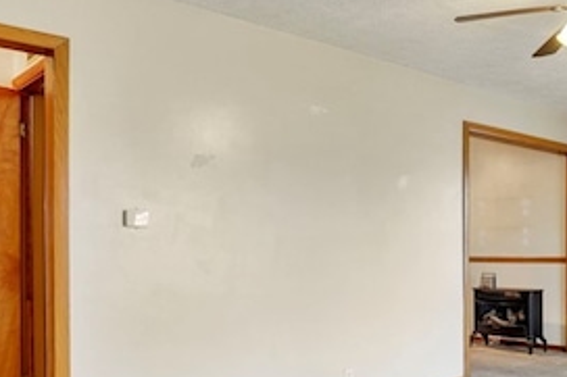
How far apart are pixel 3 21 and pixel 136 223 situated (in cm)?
114

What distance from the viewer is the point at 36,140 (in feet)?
15.1

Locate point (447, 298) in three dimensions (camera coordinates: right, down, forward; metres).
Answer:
(1.36, 0.92, 5.29)

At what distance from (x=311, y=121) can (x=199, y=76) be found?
0.83 m

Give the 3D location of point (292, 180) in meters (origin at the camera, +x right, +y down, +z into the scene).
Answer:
(0.09, -0.05, 4.47)

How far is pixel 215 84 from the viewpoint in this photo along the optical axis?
13.9 feet

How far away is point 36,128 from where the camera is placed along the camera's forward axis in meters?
4.64

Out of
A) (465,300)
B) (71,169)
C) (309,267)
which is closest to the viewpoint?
(71,169)

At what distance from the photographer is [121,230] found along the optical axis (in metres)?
3.83

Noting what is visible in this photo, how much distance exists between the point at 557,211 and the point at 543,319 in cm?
123

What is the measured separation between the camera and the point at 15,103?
4.62 meters

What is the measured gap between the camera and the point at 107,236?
3782mm

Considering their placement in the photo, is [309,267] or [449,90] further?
[449,90]

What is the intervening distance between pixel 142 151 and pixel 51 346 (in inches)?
44.5

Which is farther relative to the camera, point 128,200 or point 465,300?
point 465,300

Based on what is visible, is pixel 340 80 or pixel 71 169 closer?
pixel 71 169

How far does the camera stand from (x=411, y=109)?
5.19 metres

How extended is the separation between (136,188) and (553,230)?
4.84 m

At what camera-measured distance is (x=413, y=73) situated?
5209 millimetres

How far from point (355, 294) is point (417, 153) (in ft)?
4.18

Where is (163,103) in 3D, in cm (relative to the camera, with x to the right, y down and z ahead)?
(-64, -47, 402)

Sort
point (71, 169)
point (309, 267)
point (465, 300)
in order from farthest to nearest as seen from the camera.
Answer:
point (465, 300)
point (309, 267)
point (71, 169)

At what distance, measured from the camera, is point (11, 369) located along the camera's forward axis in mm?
4414
